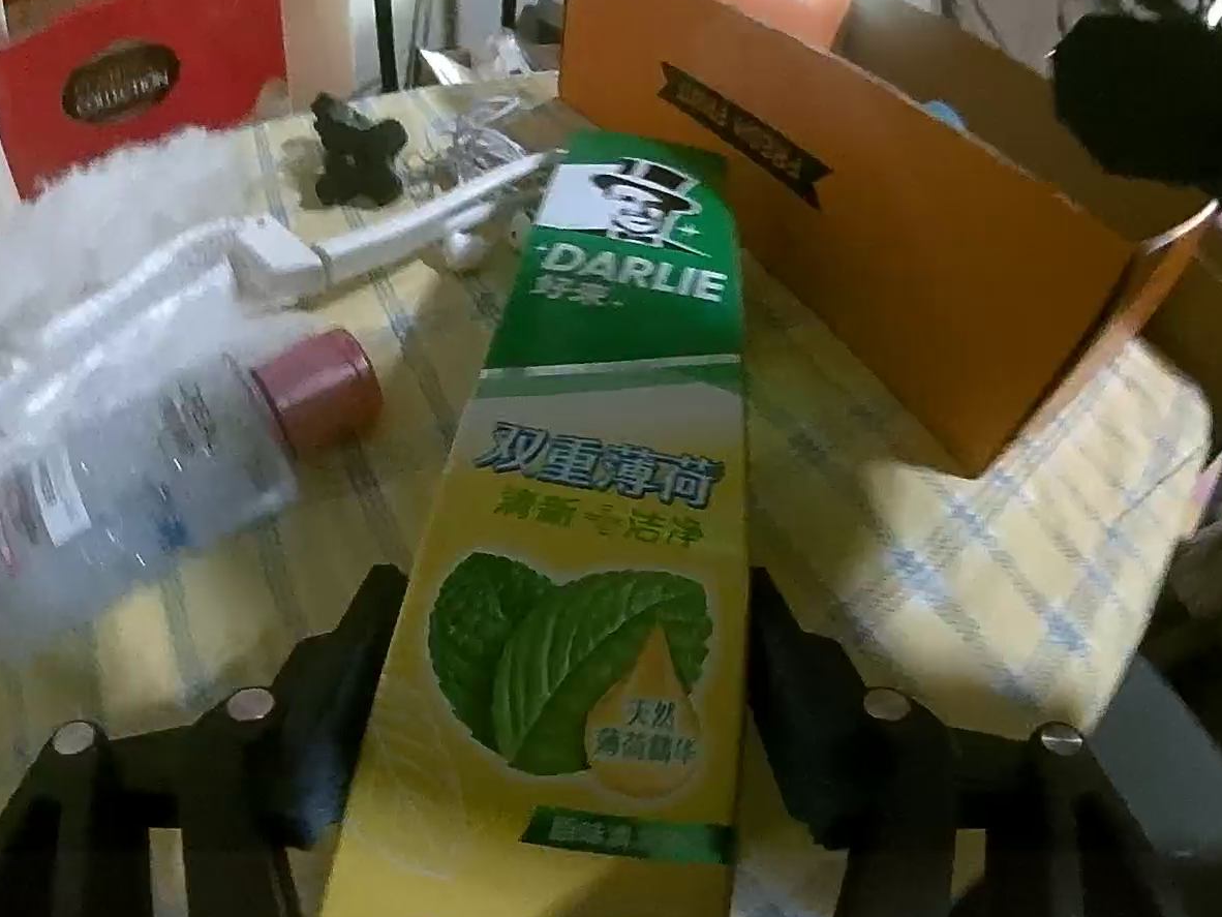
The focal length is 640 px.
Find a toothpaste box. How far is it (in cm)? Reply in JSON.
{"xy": [589, 540], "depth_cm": 10.3}
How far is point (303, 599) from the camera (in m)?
0.135
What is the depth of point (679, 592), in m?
0.097
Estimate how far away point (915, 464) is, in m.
0.176
